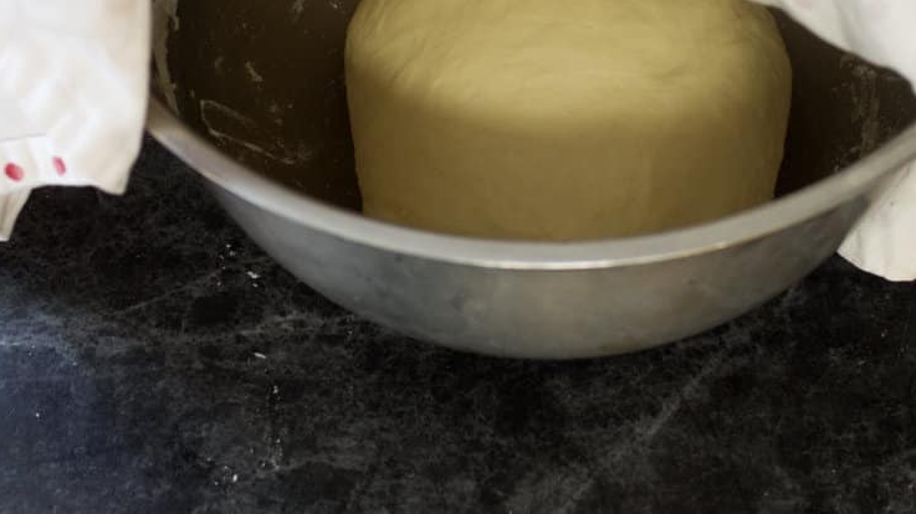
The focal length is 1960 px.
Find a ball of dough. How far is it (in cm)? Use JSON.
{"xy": [563, 81], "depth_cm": 60.6}
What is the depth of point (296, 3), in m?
0.685
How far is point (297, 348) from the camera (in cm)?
60.4
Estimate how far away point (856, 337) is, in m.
0.600
